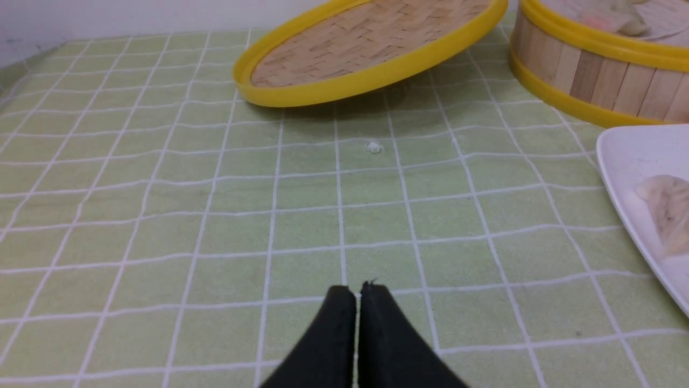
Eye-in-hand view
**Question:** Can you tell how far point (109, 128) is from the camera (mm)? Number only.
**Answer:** 446

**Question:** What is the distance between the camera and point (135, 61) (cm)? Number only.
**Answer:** 55.0

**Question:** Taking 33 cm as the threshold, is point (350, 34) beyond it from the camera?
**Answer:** Yep

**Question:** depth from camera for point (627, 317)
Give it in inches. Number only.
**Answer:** 10.4

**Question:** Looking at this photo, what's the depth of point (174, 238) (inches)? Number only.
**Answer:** 13.1

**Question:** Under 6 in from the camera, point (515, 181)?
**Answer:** Nope

